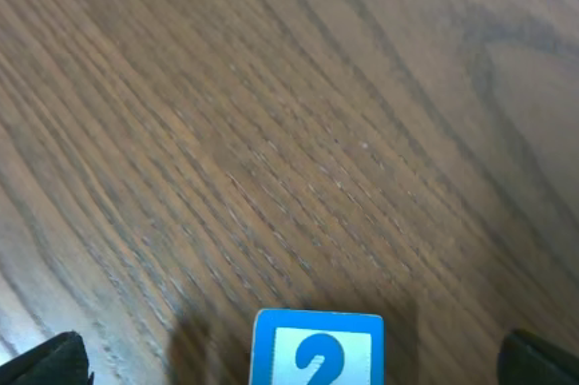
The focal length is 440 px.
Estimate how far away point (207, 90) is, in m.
0.151
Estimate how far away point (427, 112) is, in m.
0.153
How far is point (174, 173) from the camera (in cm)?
14.1
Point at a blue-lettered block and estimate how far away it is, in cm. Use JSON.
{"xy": [318, 349], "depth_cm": 9.7}
